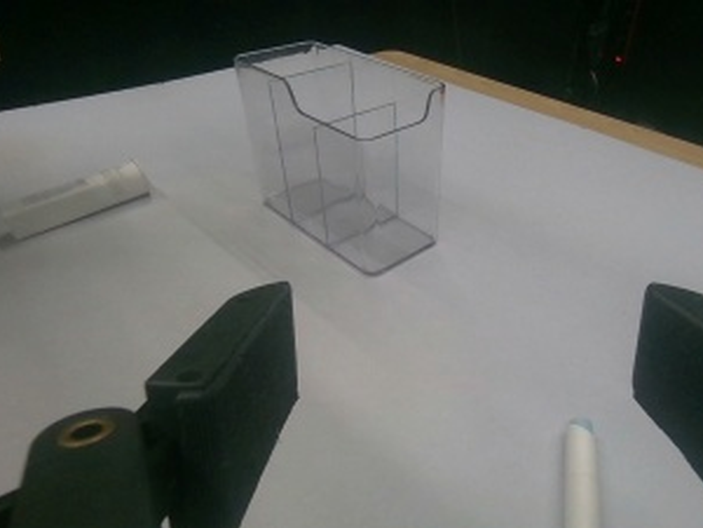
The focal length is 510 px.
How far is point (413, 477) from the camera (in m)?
0.203
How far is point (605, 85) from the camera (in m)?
1.927
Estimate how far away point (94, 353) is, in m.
0.254
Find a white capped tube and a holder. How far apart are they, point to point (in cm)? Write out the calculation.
White capped tube: pixel (78, 202), depth ≈ 34.4 cm
Holder: pixel (347, 151), depth ≈ 25.9 cm
Gap in the image plane ≈ 19.5 cm
Depth gap = 34.4 - 25.9 = 8.5 cm
Distance = √(gap in the image plane² + depth gap²) = √(19.5² + 8.5²) = 21.3 cm
